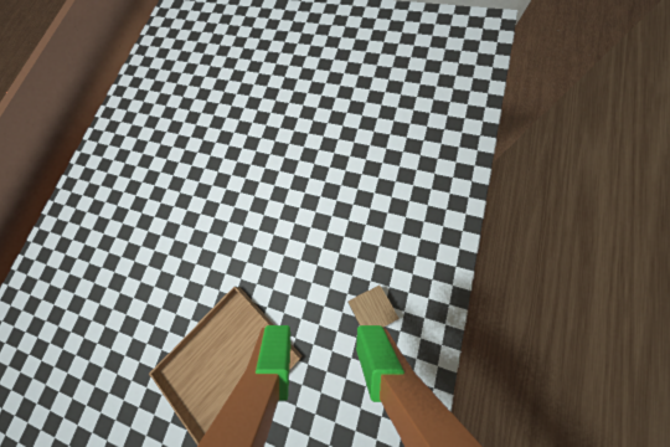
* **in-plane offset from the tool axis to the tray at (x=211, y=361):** 5.7 inches to the left, 8.9 inches down
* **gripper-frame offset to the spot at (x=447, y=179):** 8.9 inches to the right, 1.6 inches up, 14.0 inches forward
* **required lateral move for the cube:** right
